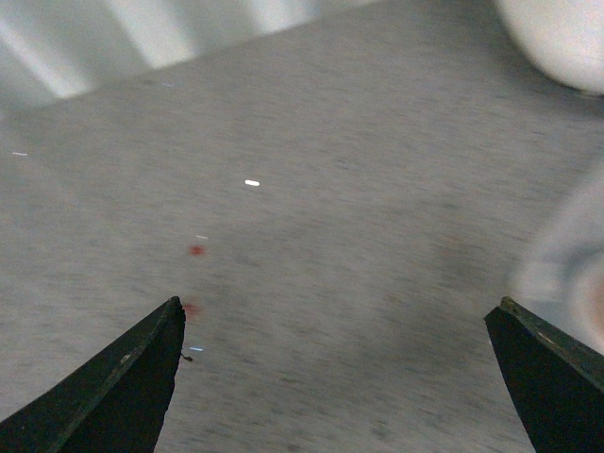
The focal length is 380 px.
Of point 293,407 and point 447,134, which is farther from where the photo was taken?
point 447,134

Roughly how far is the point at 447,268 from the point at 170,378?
173 millimetres

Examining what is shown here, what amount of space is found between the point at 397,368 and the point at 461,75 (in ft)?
0.794

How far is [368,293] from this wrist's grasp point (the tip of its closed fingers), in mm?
122

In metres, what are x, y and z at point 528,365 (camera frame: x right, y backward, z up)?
(0.051, -0.085, -0.030)

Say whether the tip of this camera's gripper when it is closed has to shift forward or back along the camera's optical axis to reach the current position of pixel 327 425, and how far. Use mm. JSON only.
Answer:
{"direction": "forward", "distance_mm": 84}

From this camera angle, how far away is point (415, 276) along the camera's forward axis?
0.219 meters

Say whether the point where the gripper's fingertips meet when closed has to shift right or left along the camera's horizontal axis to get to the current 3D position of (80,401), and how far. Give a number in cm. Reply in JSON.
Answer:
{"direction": "left", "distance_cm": 4.6}

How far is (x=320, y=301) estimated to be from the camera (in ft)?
0.733

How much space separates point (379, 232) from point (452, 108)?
125 mm

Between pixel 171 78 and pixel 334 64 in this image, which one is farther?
pixel 171 78

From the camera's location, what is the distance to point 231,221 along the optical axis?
0.274m

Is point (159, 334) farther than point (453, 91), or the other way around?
point (453, 91)

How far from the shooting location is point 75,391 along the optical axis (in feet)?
0.215

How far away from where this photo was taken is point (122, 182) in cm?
32.8

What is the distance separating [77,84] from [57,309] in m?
0.319

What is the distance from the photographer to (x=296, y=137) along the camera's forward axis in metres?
0.310

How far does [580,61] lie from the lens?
209 mm

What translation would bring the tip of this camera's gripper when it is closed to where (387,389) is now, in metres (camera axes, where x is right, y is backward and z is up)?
(0.034, -0.087, -0.058)

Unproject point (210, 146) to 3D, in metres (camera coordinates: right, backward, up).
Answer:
(-0.079, -0.329, 0.075)

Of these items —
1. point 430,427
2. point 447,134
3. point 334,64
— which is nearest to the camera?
point 430,427

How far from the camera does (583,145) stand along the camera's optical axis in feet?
0.799

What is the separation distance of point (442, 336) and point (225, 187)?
0.619 ft

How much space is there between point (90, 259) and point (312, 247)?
0.568 ft

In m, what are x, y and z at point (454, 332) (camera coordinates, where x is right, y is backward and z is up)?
(0.080, -0.197, -0.053)

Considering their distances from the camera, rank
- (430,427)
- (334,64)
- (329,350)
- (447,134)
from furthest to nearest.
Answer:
1. (334,64)
2. (447,134)
3. (329,350)
4. (430,427)

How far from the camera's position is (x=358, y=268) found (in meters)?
0.230
